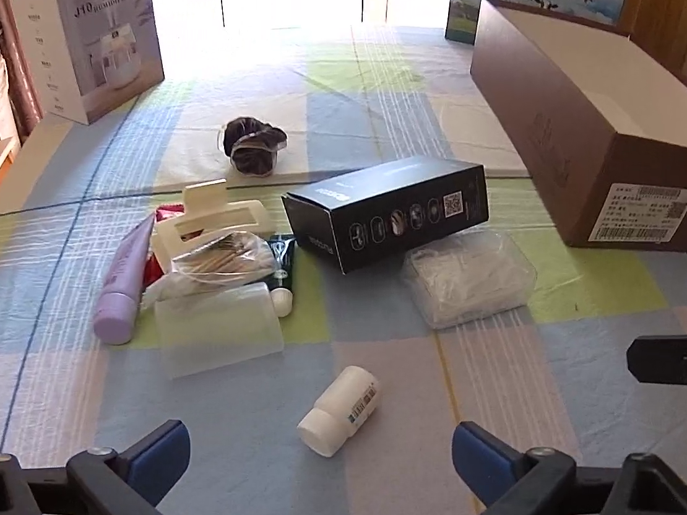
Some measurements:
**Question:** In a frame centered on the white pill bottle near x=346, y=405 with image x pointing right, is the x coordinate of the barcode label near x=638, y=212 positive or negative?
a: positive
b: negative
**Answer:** a

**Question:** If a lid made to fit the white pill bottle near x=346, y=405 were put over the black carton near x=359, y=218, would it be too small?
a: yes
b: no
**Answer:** a

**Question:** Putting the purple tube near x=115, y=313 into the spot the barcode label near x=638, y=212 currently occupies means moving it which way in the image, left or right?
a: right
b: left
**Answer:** a

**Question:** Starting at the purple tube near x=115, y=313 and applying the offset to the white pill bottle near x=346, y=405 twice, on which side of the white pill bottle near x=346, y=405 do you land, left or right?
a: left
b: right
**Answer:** b

